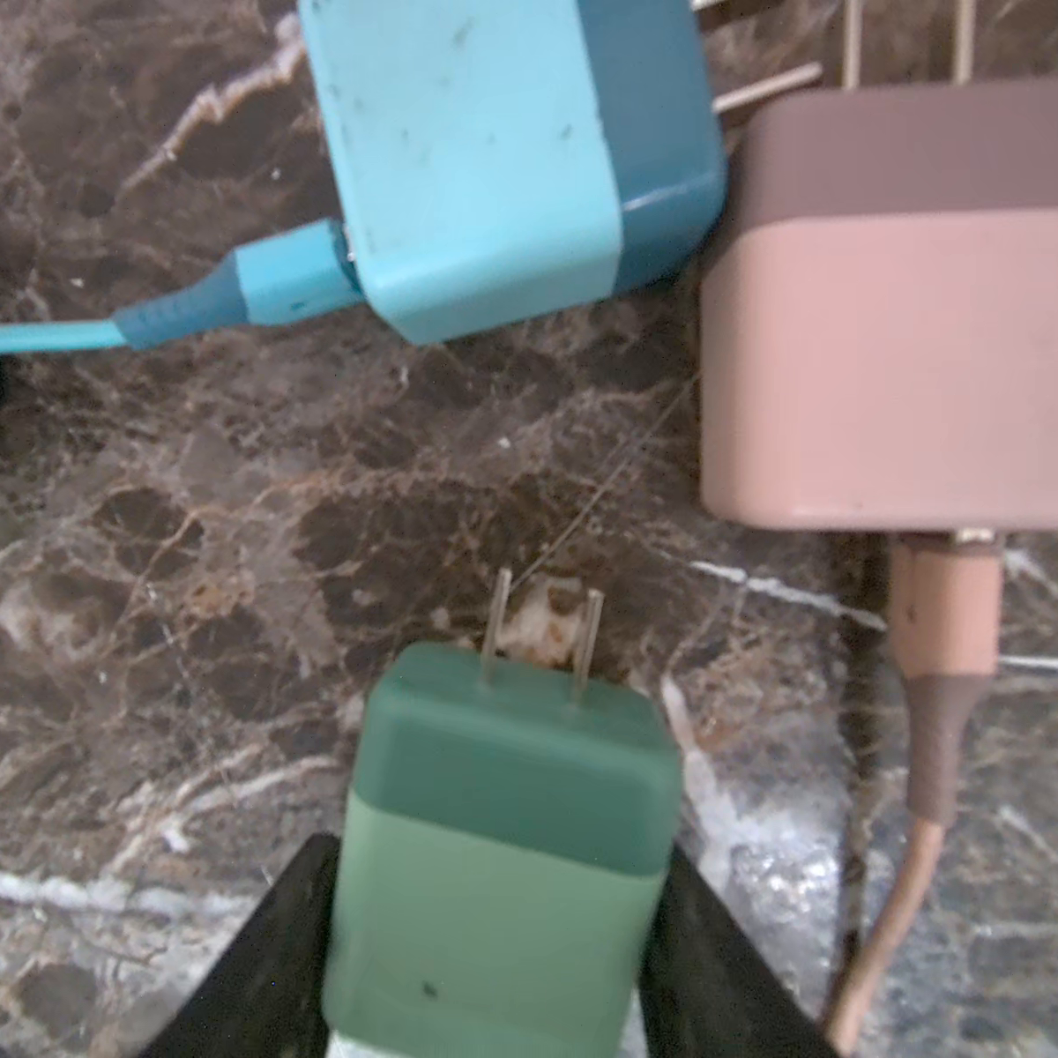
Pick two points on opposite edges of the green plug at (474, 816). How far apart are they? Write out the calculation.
Actual span ~ 4.0 cm
Edge pixels: (351, 792), (669, 855)
Apparent span = sqrt((669 - 351)**2 + (855 - 792)**2) = 324 px
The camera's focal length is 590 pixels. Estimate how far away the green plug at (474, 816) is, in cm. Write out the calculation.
Distance from the camera = focal length * actual span / apparent span = 590 * 4.0 / 324 = 7.3 cm
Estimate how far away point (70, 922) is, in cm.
10.9
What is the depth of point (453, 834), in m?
0.073
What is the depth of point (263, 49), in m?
0.096
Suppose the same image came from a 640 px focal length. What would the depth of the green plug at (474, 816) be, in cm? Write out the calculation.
Distance from the camera = focal length * actual span / apparent span = 640 * 4.0 / 324 = 7.9 cm
